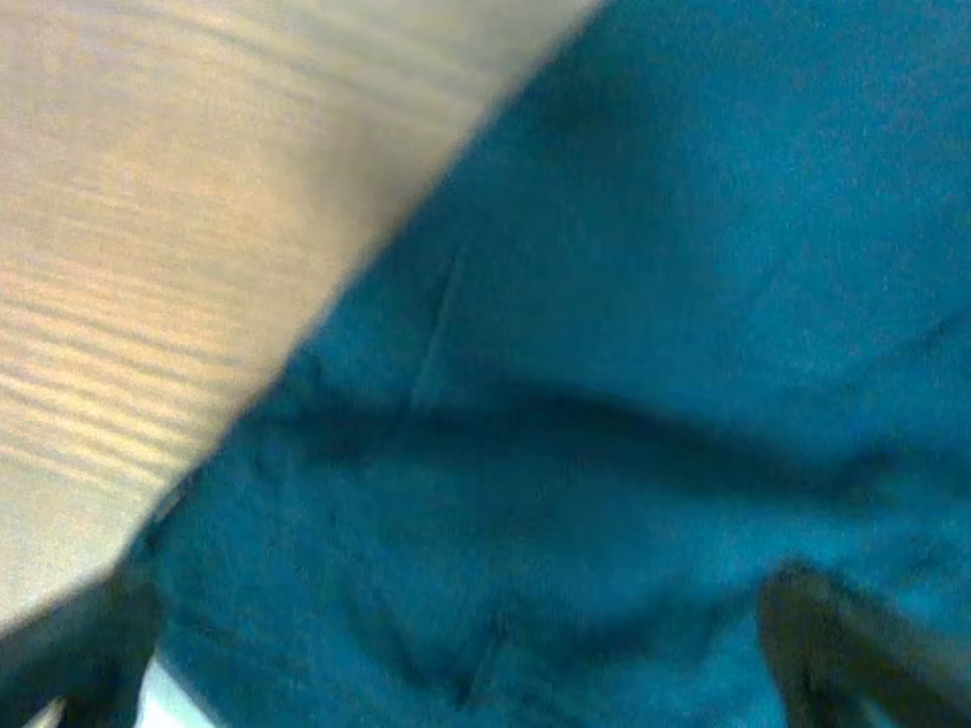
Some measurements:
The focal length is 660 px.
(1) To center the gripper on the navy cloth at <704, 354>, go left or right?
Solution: Confirmed: right.
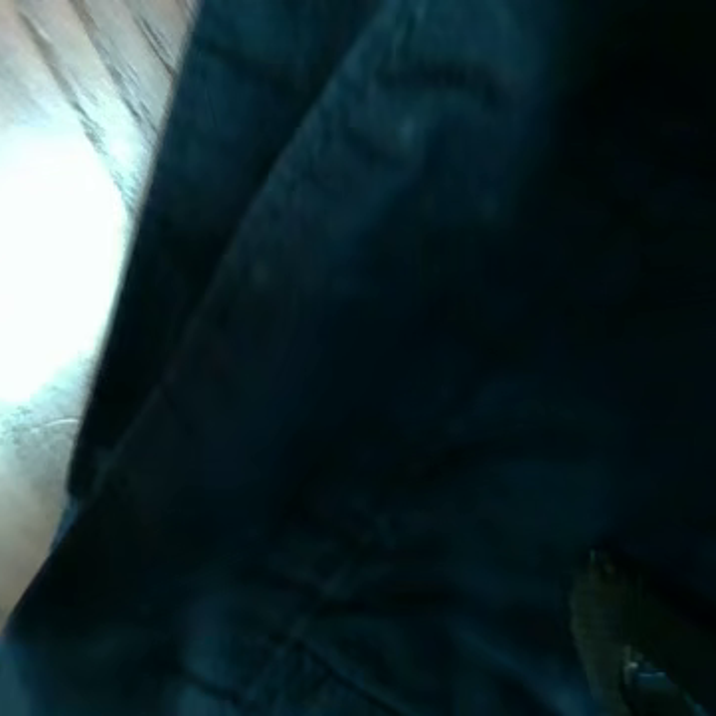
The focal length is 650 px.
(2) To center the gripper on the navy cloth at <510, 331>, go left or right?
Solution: Confirmed: right.
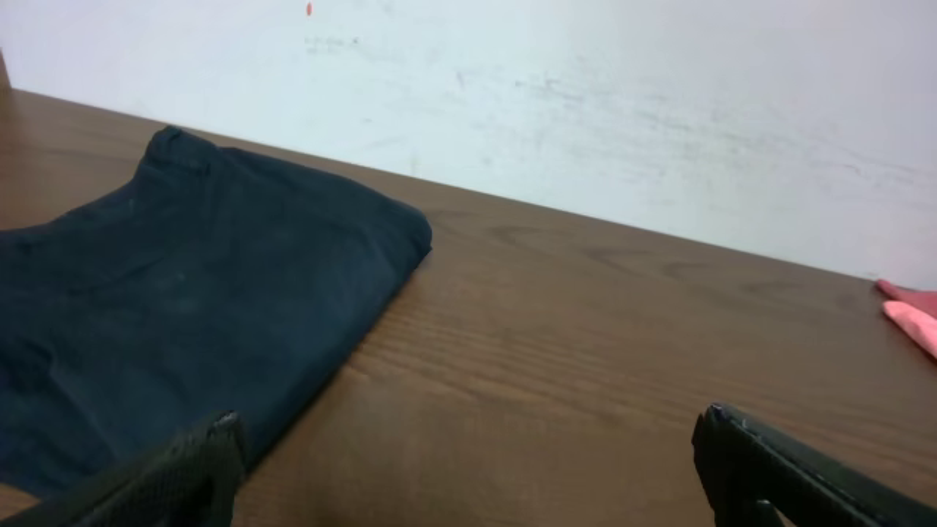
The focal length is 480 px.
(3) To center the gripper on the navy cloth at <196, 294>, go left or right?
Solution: Confirmed: left.
